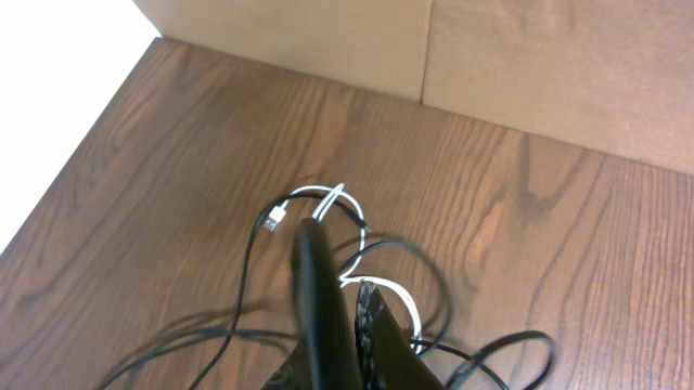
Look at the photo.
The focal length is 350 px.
Query: At what distance from the camera does the spot at pixel <171, 284> appear, in mm?
Result: 390
Query: Give the depth of the spot at pixel <670, 219> relative to the camera. In mm, please.
Result: 340
Query: I need to know: is the spot at pixel <184, 105> over 1000 millimetres from the camera? Reply YES or NO.
Result: NO
Query: Estimate how far the spot at pixel <342, 30> lies from the spot at pixel <670, 219> in the physical scene. In mm, please.
Result: 379
Query: Now find how far the spot at pixel <184, 105> is from the spot at pixel <312, 154>. In mm, please.
Result: 205
Query: Checking: how far is the spot at pixel <633, 142> from the spot at pixel <171, 284>, in mm?
Result: 503
Query: Distance of the spot at pixel <633, 142> from the lens, in mm?
Result: 343
